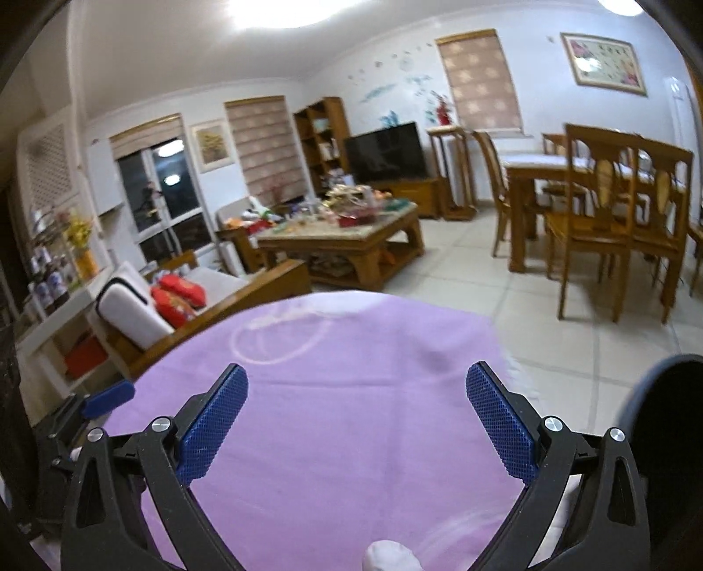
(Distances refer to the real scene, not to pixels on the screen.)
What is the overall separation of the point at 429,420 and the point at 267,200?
4242mm

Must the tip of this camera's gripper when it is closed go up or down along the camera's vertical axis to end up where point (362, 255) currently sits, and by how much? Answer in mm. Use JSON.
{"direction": "up", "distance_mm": 291}

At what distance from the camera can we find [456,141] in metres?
2.605

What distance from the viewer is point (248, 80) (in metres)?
3.108

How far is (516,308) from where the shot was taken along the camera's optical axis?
55.00 inches

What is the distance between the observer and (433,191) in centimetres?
306.0

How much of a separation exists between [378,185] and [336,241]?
2063mm

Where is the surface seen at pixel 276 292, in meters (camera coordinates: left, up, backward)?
(0.325, 0.006, -1.118)

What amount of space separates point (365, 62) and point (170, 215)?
3.562 meters

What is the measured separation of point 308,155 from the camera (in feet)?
13.823

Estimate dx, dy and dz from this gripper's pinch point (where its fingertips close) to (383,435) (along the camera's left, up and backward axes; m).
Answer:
(-0.025, -0.084, -0.080)

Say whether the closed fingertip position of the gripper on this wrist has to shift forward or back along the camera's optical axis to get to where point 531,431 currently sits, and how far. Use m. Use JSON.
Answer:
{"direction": "back", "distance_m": 0.067}

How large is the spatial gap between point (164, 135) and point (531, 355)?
14.630 feet

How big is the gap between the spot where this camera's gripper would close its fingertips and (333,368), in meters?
0.179

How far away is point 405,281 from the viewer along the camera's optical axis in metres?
1.987

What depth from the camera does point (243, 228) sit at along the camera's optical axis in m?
2.980

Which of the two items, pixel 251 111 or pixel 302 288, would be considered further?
pixel 251 111

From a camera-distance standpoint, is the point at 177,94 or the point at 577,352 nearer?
the point at 577,352

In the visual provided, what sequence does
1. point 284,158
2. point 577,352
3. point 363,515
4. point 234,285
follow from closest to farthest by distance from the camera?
point 363,515, point 577,352, point 234,285, point 284,158

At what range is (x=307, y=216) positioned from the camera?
2.560m

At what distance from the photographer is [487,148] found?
1613mm

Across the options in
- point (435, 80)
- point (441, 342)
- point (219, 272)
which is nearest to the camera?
point (441, 342)

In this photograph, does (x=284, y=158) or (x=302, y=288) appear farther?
(x=284, y=158)

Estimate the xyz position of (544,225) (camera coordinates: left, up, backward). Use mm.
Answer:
(-1926, 688, -2193)

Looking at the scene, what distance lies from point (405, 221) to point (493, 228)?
114.8 cm

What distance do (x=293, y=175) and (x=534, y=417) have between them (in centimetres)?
468.9

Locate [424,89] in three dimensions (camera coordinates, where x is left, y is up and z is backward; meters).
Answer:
(-0.934, 2.714, -2.767)
